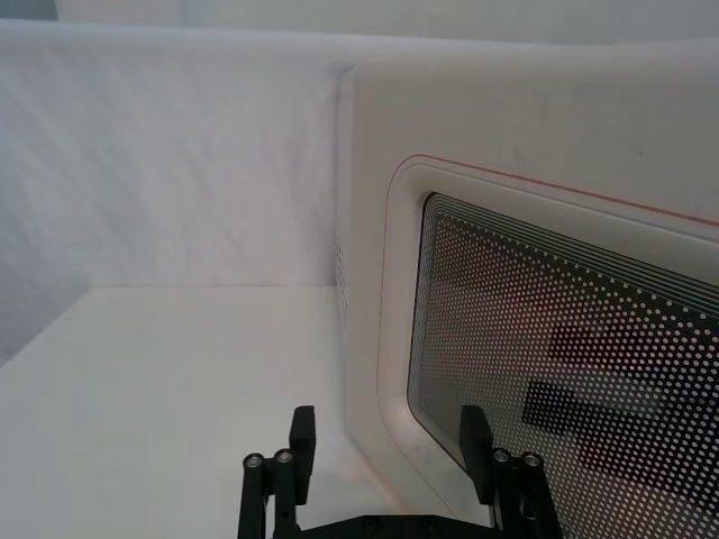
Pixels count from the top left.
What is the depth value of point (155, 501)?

266 millimeters

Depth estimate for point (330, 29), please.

545 millimeters

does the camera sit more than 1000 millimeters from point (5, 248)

no

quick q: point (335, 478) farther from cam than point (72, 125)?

no

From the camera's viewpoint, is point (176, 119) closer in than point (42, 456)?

no

